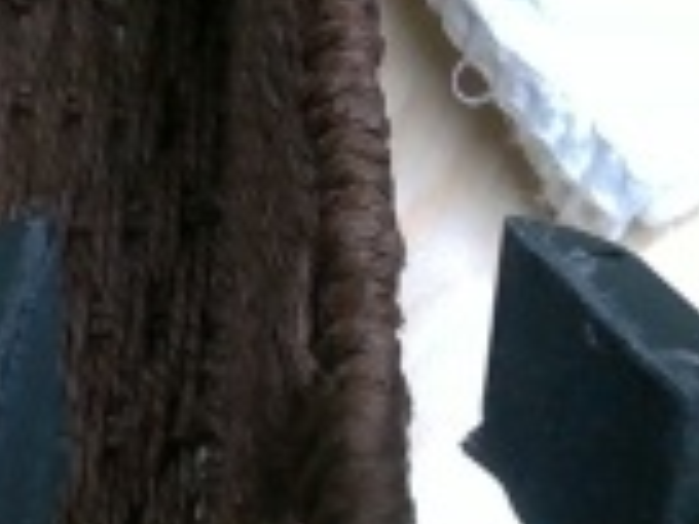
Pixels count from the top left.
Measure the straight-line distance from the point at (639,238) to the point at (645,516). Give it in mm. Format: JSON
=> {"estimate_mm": 197}
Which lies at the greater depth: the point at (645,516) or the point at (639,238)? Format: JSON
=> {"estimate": "point at (639,238)"}
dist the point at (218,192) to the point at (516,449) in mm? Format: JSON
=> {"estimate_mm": 154}
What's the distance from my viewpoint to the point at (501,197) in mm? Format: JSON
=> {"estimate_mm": 271}
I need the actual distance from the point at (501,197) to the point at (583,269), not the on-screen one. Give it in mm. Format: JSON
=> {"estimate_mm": 177}
